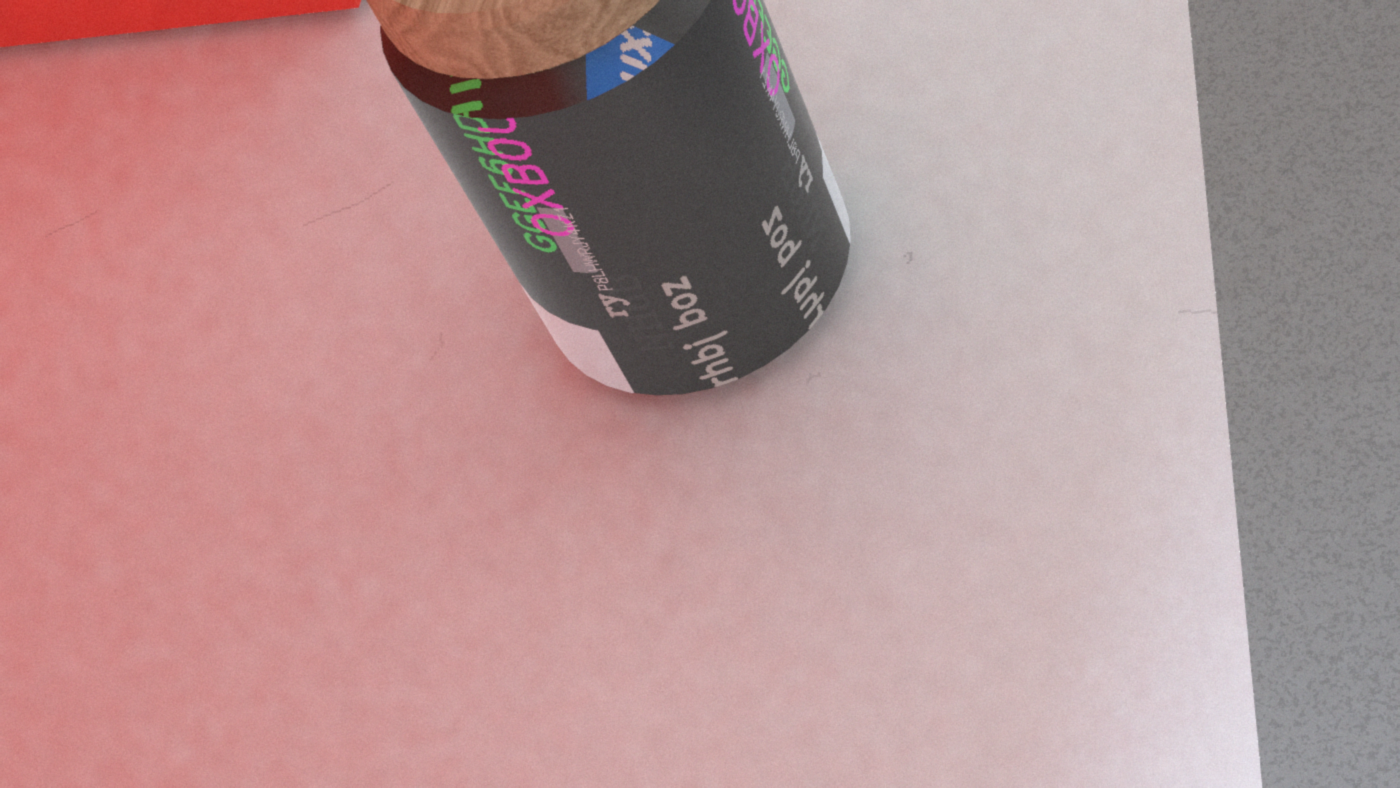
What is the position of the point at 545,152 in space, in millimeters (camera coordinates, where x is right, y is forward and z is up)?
(-25, 364, 40)

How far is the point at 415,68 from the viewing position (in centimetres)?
36.8

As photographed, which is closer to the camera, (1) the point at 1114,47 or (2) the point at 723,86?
(2) the point at 723,86

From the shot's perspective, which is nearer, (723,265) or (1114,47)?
(723,265)

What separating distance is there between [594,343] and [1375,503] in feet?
2.356

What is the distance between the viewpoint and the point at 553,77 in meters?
0.355

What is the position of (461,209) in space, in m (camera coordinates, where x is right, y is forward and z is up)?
(-0.051, 0.474, 0.040)

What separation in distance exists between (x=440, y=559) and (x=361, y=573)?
0.054 feet

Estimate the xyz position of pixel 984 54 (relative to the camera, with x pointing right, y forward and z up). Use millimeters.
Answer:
(58, 453, 70)

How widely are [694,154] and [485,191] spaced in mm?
38

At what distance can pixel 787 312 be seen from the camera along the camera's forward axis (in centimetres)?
41.1

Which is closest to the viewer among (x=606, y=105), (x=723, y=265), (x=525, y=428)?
(x=606, y=105)

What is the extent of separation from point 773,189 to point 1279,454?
2.411 ft

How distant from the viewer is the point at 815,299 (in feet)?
1.365

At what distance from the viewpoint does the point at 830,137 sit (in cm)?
45.3

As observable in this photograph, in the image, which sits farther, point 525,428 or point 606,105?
point 525,428

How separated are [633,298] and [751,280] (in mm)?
22

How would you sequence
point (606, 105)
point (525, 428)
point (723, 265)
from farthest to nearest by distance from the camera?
point (525, 428) → point (723, 265) → point (606, 105)

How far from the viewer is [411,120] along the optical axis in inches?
19.49

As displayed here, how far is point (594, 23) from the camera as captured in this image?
347 millimetres

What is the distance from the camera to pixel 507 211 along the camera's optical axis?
0.383 m

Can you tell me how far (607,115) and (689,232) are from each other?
34 mm

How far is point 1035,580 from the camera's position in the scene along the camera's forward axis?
0.380 m
